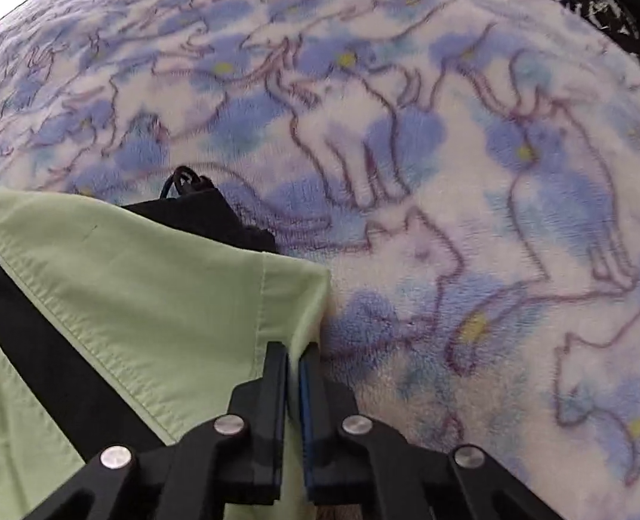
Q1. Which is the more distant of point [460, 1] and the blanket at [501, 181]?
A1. point [460, 1]

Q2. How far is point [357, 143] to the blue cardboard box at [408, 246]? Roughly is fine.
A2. I can't tell, because I don't see any blue cardboard box.

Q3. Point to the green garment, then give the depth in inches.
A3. [83, 301], 5 inches

